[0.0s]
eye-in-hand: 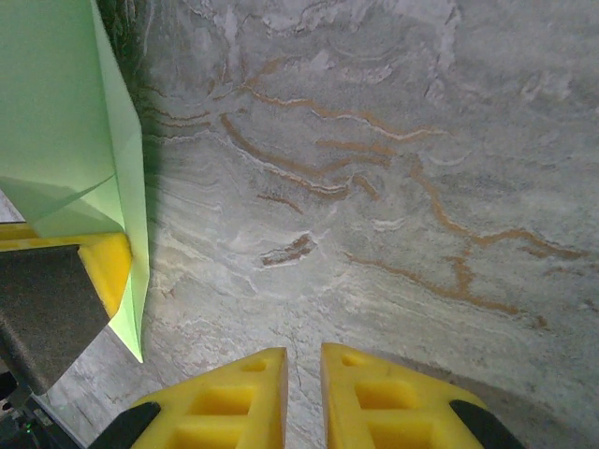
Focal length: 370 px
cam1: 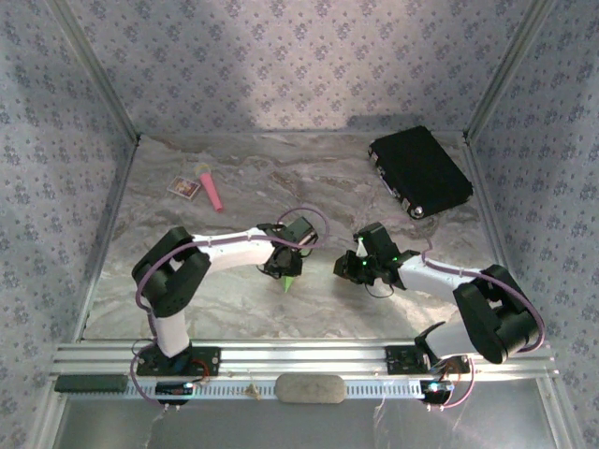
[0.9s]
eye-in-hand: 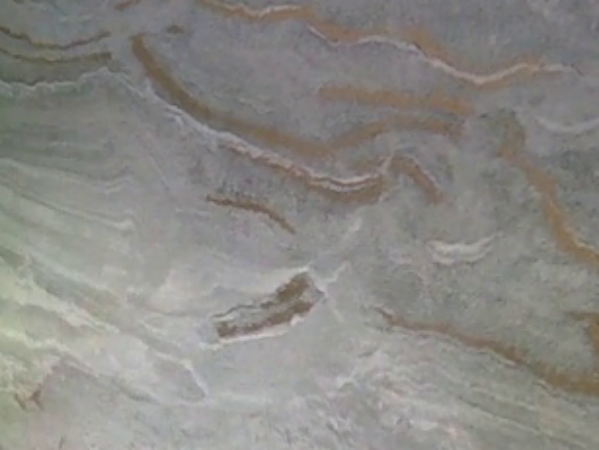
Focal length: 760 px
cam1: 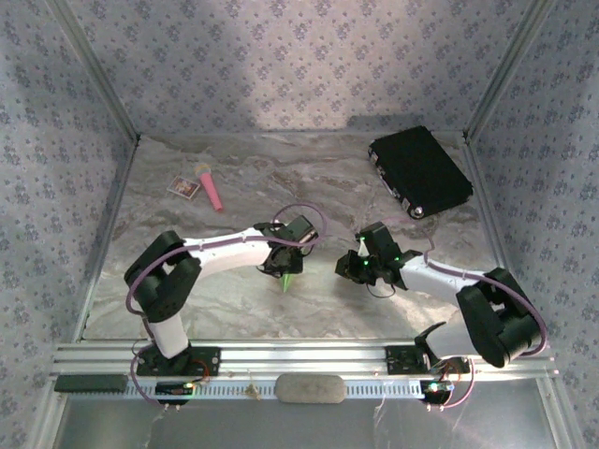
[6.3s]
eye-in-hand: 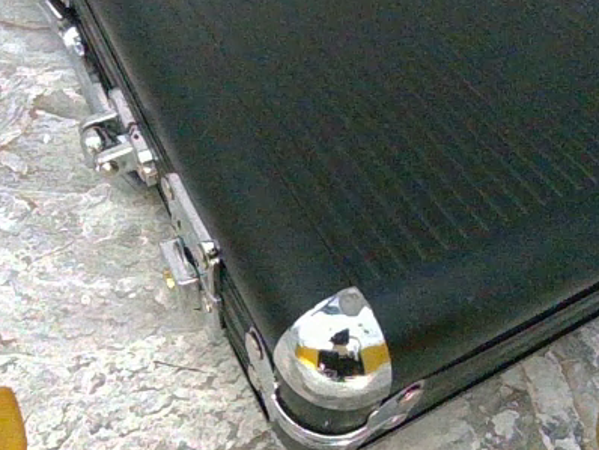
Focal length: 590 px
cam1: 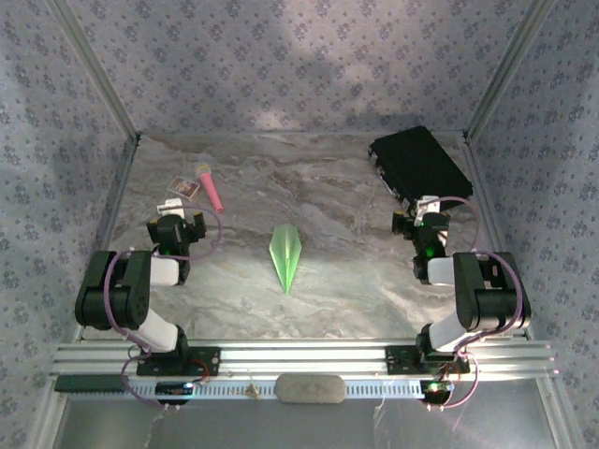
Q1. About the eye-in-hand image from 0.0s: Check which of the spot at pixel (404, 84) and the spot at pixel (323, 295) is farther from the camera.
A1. spot at pixel (323, 295)

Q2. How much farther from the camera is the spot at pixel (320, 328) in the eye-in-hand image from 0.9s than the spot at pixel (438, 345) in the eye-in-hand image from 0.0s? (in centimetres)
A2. 2.4

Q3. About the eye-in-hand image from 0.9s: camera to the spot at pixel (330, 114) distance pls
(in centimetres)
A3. 10.6

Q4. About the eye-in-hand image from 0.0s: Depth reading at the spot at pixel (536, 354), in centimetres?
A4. 7.7

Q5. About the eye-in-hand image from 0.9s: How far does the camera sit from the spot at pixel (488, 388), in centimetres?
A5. 9.8

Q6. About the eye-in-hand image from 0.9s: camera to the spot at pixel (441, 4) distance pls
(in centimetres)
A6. 9.3

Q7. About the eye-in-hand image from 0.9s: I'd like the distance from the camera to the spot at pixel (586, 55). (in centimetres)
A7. 8.3

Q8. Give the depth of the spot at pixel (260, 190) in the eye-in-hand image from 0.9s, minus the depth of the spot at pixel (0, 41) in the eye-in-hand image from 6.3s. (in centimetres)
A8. -12.6

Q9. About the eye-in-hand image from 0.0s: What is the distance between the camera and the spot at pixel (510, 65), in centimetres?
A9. 6.9

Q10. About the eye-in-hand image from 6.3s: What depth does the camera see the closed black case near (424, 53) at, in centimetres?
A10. 14.6

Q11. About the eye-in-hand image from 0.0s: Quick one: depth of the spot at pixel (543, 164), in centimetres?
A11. 6.9

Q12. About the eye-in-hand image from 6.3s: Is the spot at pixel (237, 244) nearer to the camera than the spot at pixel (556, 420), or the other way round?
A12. spot at pixel (237, 244)

